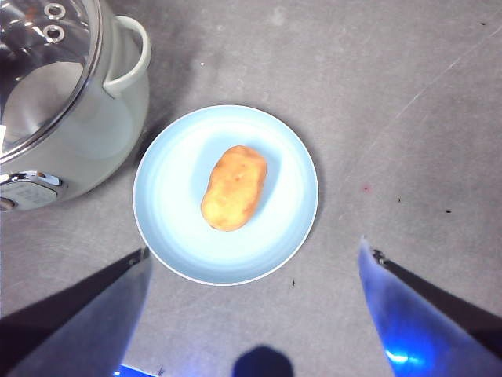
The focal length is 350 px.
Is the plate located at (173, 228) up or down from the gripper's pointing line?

down

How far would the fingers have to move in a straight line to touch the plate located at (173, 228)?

10.9in

